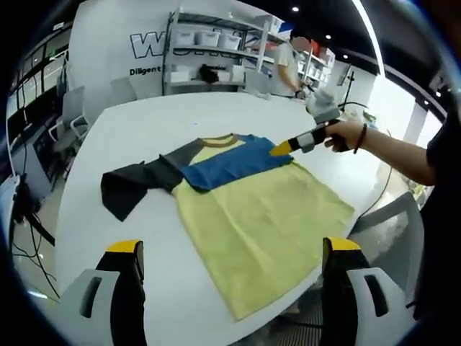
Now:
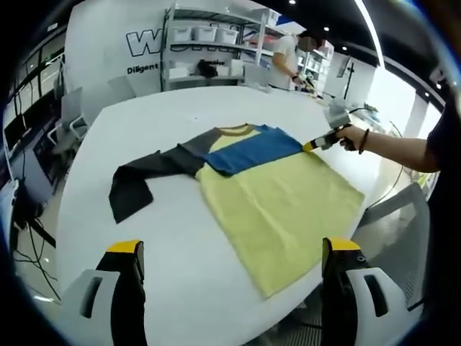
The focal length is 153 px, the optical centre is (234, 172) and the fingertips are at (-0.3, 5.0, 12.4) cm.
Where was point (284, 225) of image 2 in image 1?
[261, 245]
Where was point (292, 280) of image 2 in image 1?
[267, 303]
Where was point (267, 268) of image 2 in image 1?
[241, 291]
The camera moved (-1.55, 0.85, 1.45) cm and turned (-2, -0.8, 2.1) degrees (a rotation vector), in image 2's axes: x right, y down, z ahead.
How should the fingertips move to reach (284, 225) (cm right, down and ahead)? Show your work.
In image 1: (261, 245)
Lens distortion: too large to triangulate
Estimated depth ≈ 24.3 cm
Right of the camera ≈ 8.6 cm
Down from the camera ≈ 9.1 cm
Offset = (right, down, depth) - fingertips = (8.6, 9.1, 24.3) - (-0.3, 5.0, 12.4) = (8.9, 4.1, 11.9) cm
Between the fingers? no
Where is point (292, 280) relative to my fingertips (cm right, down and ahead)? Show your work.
In image 1: (267, 303)
Lens distortion: too large to triangulate
Estimated depth ≈ 17.1 cm
Right of the camera ≈ 8.6 cm
Down from the camera ≈ 15.8 cm
Offset = (right, down, depth) - fingertips = (8.6, 15.8, 17.1) - (-0.3, 5.0, 12.4) = (8.9, 10.8, 4.7) cm
Between the fingers? no
